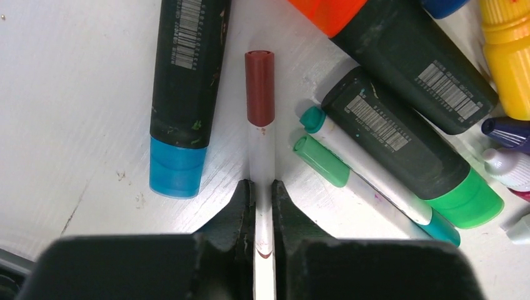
A lid slides in horizontally and hides the yellow cap seen at (499, 12) only after hiding the marker seen at (324, 130). From which side of the image does it enter: right or left?
left
Using only one horizontal arrow key, which one, right or left, walks a crosshair from the yellow cap seen at (499, 12) onto the marker seen at (324, 130)?
left
